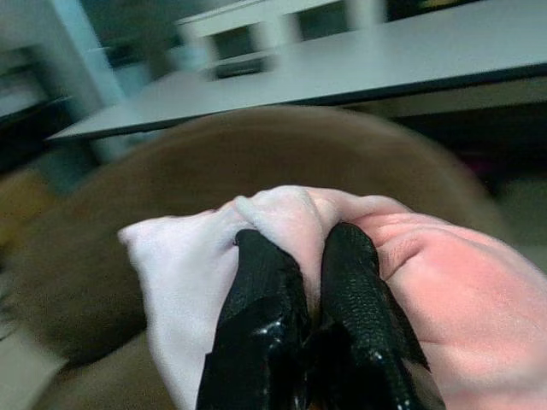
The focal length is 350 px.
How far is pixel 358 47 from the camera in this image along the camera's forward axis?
0.820 metres

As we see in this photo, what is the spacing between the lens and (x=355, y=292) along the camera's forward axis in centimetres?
6.4

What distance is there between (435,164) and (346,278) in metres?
0.360

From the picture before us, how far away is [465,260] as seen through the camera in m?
0.088

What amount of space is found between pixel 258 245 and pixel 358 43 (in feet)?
2.969

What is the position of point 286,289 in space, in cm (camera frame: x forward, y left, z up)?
(6.4, -0.2, -1.6)

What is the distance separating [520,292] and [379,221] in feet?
0.132

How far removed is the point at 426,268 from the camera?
9.2cm

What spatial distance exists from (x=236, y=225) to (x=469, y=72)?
1.816ft

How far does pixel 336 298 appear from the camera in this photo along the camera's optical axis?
64mm

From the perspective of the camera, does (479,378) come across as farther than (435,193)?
No

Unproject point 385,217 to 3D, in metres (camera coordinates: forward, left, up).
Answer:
(0.113, -0.036, -0.005)

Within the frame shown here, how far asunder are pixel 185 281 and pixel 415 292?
2.92 inches

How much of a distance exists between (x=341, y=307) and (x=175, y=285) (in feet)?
0.258

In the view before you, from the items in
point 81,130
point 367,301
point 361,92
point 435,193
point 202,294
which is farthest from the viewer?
point 81,130

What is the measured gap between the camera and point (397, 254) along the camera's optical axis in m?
0.097

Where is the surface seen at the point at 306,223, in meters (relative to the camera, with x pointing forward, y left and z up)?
(0.081, -0.008, -0.005)

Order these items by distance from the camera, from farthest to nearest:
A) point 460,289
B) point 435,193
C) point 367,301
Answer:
point 435,193, point 460,289, point 367,301

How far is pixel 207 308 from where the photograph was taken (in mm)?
103

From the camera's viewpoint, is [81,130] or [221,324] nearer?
[221,324]

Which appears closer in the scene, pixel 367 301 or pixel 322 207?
pixel 367 301

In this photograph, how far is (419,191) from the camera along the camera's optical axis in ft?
1.206

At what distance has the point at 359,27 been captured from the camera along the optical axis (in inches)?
40.77
